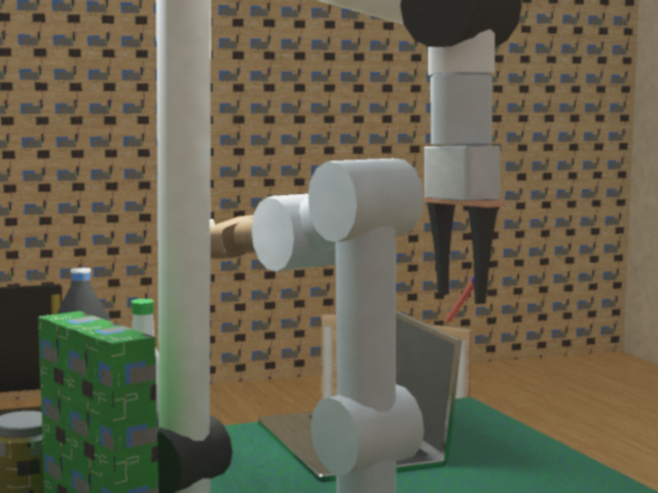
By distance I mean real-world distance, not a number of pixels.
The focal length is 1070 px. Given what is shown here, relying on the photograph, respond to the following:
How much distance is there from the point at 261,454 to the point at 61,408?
500 millimetres

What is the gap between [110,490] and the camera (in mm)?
1255

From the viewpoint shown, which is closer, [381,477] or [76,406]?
[76,406]

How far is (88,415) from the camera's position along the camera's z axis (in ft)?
4.20

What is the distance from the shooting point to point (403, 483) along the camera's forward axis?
1.64m

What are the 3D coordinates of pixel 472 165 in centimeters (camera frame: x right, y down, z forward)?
(14.4, -8.1, 108.2)

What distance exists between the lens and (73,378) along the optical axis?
130.4cm

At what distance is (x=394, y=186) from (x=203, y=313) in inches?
11.76

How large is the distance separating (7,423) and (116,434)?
252mm

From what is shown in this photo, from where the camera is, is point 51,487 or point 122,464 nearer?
point 122,464

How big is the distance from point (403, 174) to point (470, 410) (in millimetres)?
784

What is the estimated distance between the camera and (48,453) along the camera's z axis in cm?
137.8

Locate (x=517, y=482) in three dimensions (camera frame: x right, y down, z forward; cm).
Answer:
(28.9, 36.1, 164.6)

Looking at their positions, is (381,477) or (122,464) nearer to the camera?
(122,464)

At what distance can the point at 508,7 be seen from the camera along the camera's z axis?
110.4 centimetres

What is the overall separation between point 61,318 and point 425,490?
61.1 centimetres

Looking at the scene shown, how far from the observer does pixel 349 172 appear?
1.32 metres

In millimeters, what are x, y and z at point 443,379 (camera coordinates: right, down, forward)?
(184, 214, 1724)

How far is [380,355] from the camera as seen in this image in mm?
1373

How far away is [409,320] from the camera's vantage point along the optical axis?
1.85m

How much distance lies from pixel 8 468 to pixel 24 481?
0.03 m
